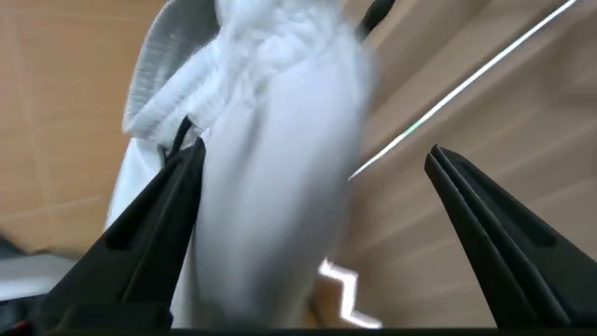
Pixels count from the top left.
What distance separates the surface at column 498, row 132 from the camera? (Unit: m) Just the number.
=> 0.576
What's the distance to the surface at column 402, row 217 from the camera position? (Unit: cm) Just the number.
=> 80.1
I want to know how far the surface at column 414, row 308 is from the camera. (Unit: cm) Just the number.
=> 85.3
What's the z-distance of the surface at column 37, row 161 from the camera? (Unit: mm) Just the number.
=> 919
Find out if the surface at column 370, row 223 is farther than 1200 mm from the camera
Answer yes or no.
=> No
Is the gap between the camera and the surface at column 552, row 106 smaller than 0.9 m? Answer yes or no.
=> Yes
